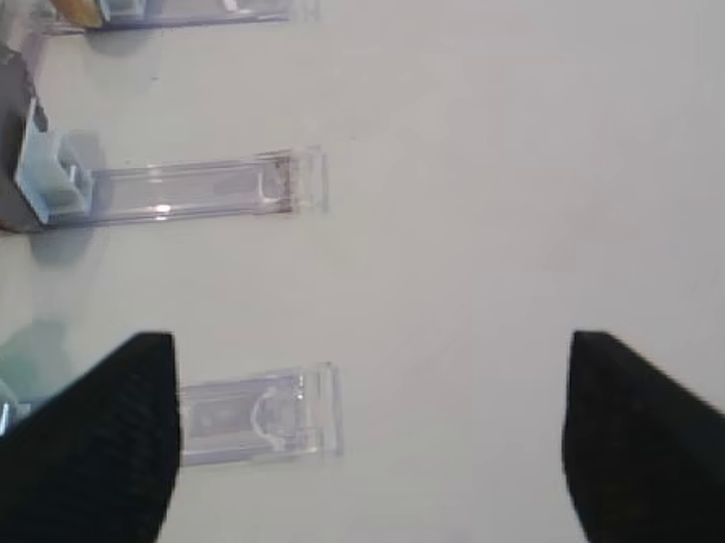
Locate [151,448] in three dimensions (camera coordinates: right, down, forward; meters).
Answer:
(-0.029, 0.024, 0.110)

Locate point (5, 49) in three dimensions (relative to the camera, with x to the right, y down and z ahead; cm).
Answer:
(-16.5, -10.3, 36.4)

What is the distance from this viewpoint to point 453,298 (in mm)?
365

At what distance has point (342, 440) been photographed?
33.2 cm

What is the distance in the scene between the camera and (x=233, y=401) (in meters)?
0.343

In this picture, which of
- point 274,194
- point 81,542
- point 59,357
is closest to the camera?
point 81,542

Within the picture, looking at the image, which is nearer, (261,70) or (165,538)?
(165,538)

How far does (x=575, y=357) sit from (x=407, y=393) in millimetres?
228

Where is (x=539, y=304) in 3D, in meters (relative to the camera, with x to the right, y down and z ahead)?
(0.081, 0.015, 0.361)

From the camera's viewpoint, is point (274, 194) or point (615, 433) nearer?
point (615, 433)

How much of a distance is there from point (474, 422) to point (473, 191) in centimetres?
12.3

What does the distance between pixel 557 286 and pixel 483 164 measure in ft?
0.264

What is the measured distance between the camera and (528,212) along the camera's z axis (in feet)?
1.277

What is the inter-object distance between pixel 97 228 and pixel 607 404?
0.338 m

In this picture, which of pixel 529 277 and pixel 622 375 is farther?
pixel 529 277

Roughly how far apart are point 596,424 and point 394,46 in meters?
0.384

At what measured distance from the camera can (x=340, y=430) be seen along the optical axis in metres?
0.334

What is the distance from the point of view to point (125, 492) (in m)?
0.101

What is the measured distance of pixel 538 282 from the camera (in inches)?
14.46

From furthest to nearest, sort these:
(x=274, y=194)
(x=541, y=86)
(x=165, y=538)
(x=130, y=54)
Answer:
(x=130, y=54) > (x=541, y=86) > (x=274, y=194) > (x=165, y=538)

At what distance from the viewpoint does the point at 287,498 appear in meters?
0.320

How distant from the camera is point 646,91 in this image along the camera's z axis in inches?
16.94
